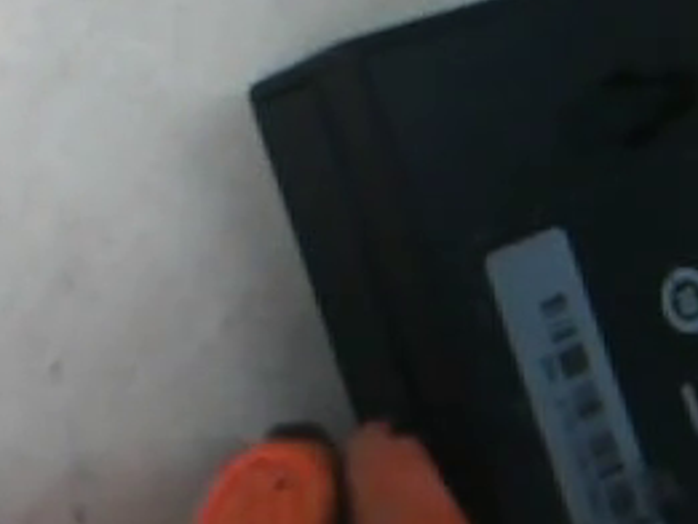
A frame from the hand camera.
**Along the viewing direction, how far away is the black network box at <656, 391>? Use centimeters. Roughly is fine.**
I'd say 11 cm.

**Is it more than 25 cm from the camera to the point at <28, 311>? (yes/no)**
No.

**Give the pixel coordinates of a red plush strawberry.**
I'd need a view that shows the red plush strawberry, and this one doesn't.

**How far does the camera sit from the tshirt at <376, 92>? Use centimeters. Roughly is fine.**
I don't see any tshirt in this image.

